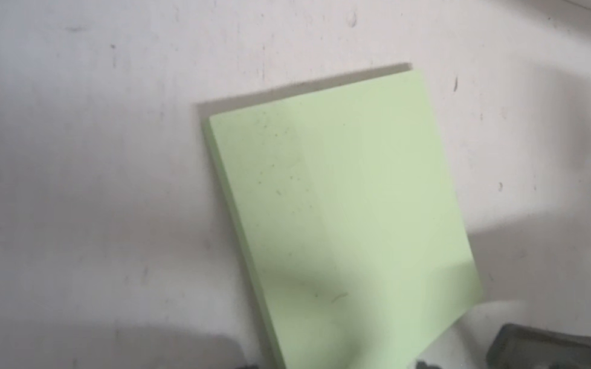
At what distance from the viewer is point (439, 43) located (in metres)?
0.14

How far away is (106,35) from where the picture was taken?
0.08 m

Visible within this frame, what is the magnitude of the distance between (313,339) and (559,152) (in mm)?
162

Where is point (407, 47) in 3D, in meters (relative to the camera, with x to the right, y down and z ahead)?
(0.039, -0.044, 0.134)

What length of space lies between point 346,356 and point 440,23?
0.11 meters

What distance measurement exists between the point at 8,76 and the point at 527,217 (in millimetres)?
189

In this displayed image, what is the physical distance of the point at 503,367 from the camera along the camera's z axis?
137 mm

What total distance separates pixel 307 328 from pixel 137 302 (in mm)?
43

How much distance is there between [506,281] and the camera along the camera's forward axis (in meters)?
0.17

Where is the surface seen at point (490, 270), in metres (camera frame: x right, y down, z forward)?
(0.079, 0.031, 0.163)

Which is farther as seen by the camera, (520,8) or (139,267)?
(520,8)

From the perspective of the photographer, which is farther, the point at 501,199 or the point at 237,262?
the point at 501,199

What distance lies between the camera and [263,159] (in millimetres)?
101

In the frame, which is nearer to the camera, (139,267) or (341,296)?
(139,267)

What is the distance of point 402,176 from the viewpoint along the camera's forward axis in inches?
5.05

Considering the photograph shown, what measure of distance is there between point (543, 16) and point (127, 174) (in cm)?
20.0

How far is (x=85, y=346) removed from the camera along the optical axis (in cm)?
8.5

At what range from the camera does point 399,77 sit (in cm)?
12.8

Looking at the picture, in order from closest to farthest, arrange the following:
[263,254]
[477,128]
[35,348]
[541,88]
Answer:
[35,348]
[263,254]
[477,128]
[541,88]

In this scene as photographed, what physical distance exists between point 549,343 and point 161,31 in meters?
0.15

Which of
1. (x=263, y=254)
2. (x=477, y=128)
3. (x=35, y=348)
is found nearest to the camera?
(x=35, y=348)

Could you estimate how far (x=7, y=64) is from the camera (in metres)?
0.07

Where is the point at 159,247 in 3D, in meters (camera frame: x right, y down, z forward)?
(-0.029, 0.013, 0.092)
